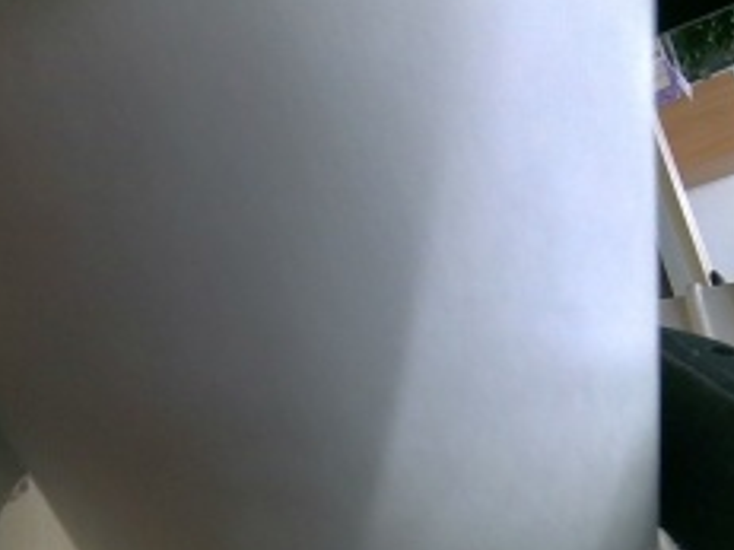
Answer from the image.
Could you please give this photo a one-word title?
Closeup

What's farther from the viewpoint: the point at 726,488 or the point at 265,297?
the point at 726,488

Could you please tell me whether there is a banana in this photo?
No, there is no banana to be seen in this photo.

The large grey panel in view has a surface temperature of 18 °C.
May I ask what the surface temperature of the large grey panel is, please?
The surface temperature of the large grey panel is 18 °C.

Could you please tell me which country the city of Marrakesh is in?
Morocco

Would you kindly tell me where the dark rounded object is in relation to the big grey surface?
The dark rounded object is just to the right of the big grey surface.

